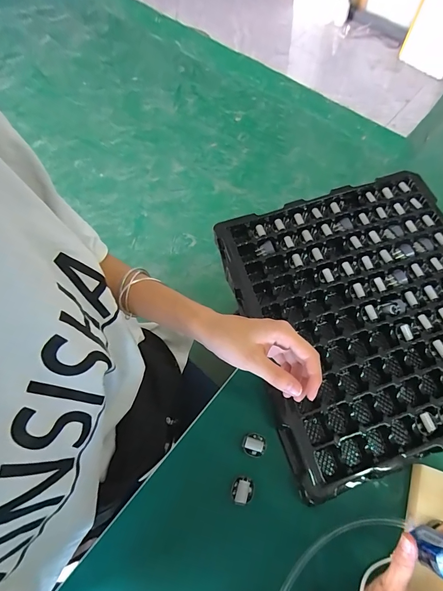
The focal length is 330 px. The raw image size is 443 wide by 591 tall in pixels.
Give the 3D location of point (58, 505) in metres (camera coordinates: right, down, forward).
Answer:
(-0.124, 0.165, 0.286)

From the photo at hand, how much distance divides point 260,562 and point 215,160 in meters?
1.636

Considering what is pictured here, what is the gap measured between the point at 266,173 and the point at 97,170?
83.5cm

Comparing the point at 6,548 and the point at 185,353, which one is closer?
the point at 6,548

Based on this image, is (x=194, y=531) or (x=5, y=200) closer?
(x=5, y=200)

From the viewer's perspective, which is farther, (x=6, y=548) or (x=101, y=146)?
(x=101, y=146)

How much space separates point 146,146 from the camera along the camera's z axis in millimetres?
1763

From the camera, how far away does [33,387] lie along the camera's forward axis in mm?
252

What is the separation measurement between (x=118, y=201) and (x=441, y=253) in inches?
57.57

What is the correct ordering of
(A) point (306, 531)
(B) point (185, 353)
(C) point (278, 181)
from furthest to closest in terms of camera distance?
(C) point (278, 181) > (B) point (185, 353) > (A) point (306, 531)

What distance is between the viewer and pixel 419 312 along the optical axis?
417 mm

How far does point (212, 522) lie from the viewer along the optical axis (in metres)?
0.389

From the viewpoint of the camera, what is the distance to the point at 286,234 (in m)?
0.502

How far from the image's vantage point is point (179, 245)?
1474 millimetres

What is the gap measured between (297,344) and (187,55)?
2.433m

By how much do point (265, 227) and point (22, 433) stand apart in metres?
0.401

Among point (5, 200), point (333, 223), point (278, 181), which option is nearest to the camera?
point (5, 200)

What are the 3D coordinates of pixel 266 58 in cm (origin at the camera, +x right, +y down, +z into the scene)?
(32.2, -157.1, 212.4)

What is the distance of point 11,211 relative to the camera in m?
0.250

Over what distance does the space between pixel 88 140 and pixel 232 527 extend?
1.940 m

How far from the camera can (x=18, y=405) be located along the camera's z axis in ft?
0.795

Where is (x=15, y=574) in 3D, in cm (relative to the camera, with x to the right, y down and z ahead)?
(-15.4, 21.6, 28.6)

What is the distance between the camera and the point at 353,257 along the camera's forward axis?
1.525 feet
